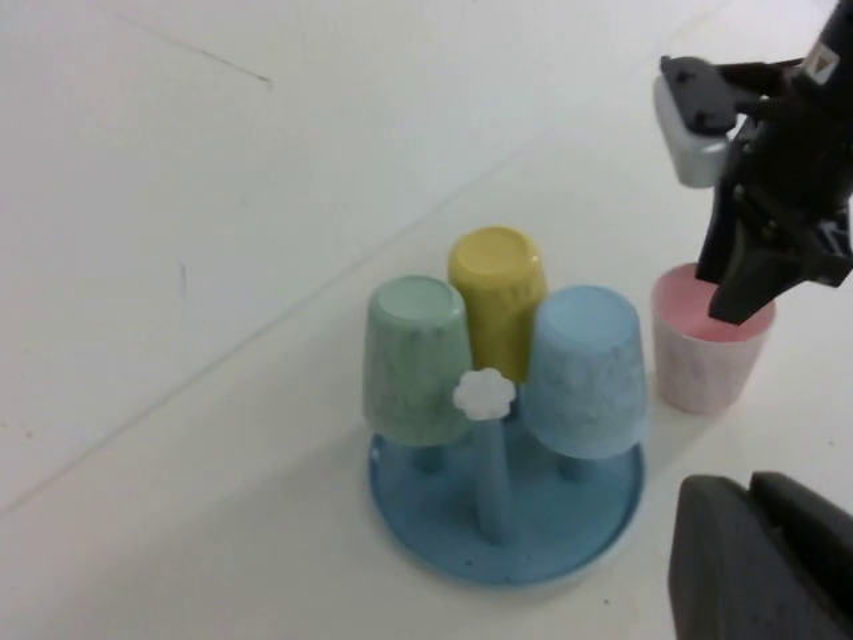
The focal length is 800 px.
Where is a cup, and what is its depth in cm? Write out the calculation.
Pixel: (707, 367)
Endpoints: (653, 320), (753, 369)
Size in the image = sqrt((753 - 653)**2 + (369 - 320)**2) = 111 px
True size ~ 7.2 cm
Depth = focal length * true size / size in the image = 800 * 7.2 / 111 = 51.9 cm
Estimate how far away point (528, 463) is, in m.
0.569
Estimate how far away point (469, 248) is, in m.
0.519
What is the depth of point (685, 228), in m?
0.743
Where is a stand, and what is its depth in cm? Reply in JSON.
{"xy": [400, 496], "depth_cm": 56.3}
